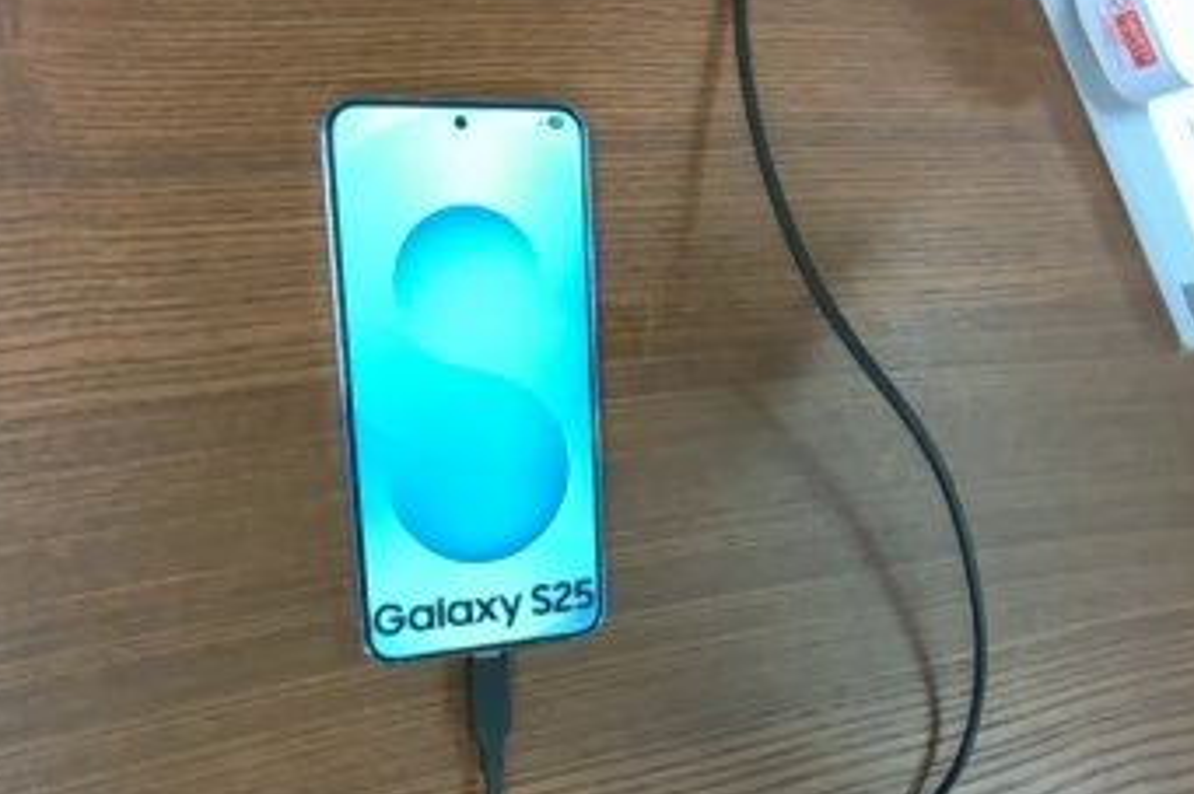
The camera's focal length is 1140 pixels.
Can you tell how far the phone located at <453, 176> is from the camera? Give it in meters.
Around 0.293 meters
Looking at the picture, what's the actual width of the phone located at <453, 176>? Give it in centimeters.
Around 7.0 centimeters
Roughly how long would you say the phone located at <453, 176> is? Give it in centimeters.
Around 14.4 centimeters
